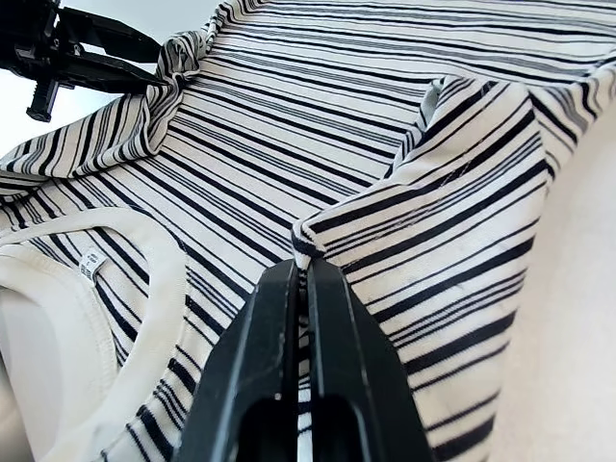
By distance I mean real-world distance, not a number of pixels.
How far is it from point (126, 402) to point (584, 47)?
10.00 inches

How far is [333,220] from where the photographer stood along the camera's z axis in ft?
0.359

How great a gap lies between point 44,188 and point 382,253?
0.253m

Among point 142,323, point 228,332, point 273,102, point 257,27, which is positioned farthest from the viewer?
point 257,27

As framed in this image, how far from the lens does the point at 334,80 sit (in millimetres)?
181

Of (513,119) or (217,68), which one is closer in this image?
(513,119)

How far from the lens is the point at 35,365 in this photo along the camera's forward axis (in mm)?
132

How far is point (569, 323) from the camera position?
0.288ft

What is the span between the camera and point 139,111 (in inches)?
8.46

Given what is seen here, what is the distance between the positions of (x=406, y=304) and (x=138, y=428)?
9.8 cm

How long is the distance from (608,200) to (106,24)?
332 millimetres

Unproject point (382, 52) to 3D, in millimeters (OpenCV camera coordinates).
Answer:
(47, -120, 180)

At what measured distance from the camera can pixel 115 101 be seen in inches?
8.46

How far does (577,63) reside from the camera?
0.134 meters

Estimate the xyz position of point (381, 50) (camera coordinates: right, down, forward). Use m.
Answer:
(0.046, -0.122, 0.181)

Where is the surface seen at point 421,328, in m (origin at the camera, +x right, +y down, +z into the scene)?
(0.035, 0.025, 0.090)

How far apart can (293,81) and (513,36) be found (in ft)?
0.412

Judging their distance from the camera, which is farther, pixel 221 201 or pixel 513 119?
pixel 221 201

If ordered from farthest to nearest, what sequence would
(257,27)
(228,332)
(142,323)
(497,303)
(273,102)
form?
(257,27) → (273,102) → (142,323) → (497,303) → (228,332)

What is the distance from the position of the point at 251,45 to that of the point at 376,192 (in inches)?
7.96

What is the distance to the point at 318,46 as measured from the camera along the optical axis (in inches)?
8.09

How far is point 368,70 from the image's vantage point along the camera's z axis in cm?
17.6

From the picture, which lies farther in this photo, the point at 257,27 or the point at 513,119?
the point at 257,27
